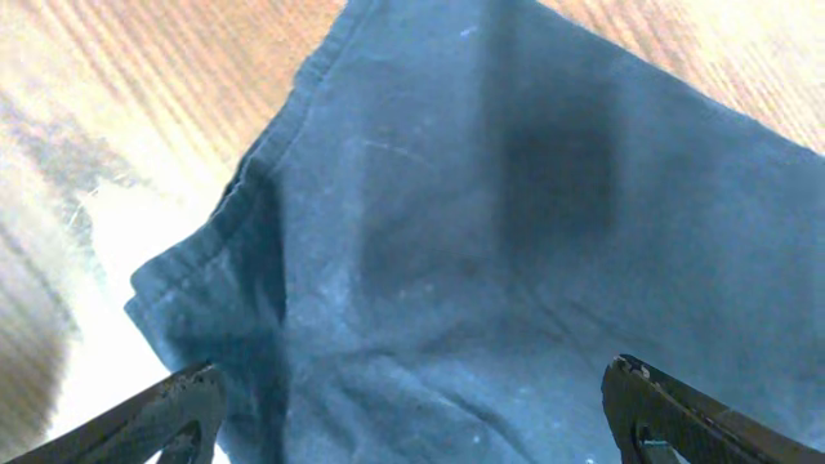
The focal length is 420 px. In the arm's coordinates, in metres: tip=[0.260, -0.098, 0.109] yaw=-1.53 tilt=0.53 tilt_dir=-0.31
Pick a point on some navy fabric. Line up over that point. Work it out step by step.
Navy fabric: pixel (505, 214)
Spot straight below the gripper: (366, 306)
Error right in the picture ≈ 0.075 m
Error up in the picture ≈ 0.050 m
Picture right, in the arm's axes = (cos(yaw), sin(yaw)) = (cos(-1.53), sin(-1.53)) = (0.041, -0.999)
Picture up, in the arm's axes = (-sin(yaw), cos(yaw)) = (0.999, 0.041)
Move = error right × picture right + error up × picture up = 0.075 × (0.041, -0.999) + 0.050 × (0.999, 0.041) = (0.053, -0.073) m
Goal = tip + move = (0.260, -0.098) + (0.053, -0.073) = (0.313, -0.171) m
Distance to move = √(0.053² + (-0.073)²) = 0.090 m
Lined up already (within 0.02 m)? 0.090 ≥ 0.02, so no
